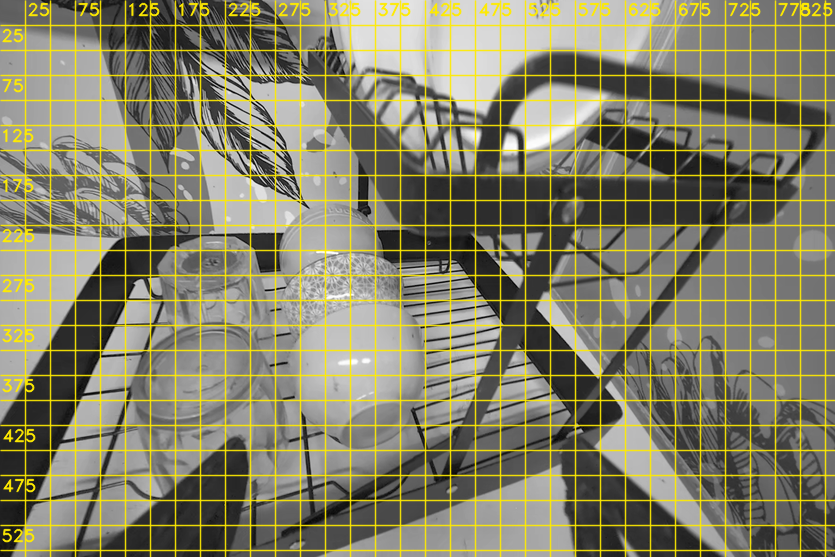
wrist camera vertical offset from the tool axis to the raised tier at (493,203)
A correction of 62 mm up.
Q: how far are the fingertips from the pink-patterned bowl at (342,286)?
It measures 175 mm.
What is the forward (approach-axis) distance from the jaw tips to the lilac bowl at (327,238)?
228 mm or so.
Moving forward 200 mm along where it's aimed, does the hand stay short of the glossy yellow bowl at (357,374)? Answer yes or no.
No.
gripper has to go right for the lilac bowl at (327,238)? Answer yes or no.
No.
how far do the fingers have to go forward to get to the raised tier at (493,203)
Roughly 31 mm ahead of the tips.
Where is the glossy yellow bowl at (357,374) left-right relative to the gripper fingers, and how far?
Roughly 31 mm left.
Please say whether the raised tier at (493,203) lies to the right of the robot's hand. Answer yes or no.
Yes.
